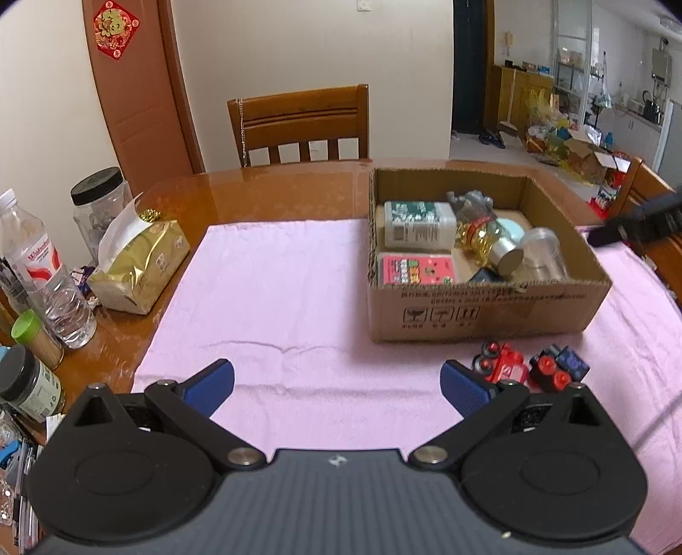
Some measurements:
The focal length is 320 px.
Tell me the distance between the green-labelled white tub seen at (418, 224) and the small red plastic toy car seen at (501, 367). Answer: 179 mm
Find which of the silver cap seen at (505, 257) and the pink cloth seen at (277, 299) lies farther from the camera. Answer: The pink cloth
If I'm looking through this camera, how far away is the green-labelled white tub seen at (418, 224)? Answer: 342 mm
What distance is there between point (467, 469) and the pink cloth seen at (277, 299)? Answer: 316 mm
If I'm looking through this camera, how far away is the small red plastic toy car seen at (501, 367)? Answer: 238 mm
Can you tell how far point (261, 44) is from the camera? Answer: 1520 mm
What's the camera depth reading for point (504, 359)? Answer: 244 mm
